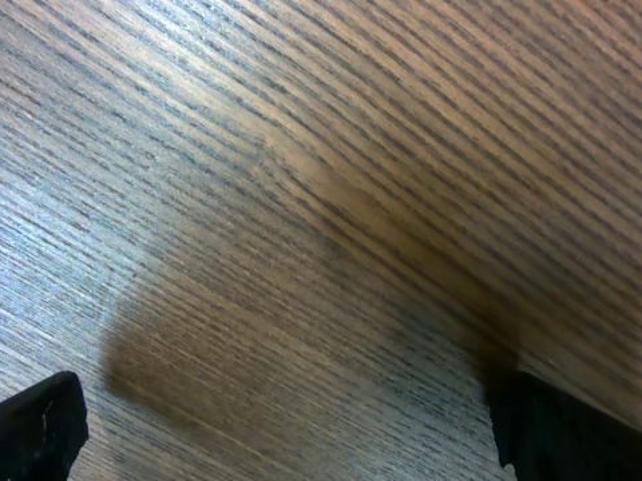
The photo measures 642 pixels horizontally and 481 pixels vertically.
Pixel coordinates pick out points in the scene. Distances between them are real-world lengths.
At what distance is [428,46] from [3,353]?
117 mm

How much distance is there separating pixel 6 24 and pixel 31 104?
0.052ft

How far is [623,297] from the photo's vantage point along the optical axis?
0.313ft

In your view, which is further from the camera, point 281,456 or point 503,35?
point 281,456

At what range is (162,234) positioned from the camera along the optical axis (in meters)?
0.093

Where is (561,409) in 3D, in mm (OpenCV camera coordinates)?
(42, 30, 79)

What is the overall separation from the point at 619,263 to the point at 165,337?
0.329 feet

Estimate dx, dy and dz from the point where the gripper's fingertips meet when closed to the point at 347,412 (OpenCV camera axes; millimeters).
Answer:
(12, 7, 8)

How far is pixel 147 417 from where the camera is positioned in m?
0.103

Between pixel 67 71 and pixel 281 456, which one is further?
pixel 281 456

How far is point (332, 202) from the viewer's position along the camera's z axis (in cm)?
9.1

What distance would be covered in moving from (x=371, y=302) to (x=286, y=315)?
1.9 cm

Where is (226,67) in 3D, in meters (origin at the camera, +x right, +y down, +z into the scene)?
(-0.019, -0.034, 0.085)

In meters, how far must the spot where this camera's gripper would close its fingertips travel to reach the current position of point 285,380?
0.006

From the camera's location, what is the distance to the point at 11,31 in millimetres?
83

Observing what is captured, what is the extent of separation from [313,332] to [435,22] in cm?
6.8

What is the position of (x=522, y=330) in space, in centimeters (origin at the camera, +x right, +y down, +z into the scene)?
(4.4, 2.0, 9.7)

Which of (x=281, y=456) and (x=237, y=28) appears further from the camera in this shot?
(x=281, y=456)

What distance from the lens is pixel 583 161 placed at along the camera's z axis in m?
0.089

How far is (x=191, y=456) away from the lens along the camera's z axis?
0.347 feet

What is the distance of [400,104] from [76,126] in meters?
0.066

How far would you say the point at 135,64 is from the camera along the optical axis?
0.277 ft

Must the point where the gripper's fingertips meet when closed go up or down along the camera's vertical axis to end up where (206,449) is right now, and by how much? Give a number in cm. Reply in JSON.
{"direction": "down", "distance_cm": 1.8}

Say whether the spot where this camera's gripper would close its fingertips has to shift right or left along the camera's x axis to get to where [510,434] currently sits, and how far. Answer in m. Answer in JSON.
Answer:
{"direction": "right", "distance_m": 0.047}

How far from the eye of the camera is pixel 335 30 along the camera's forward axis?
0.083 metres
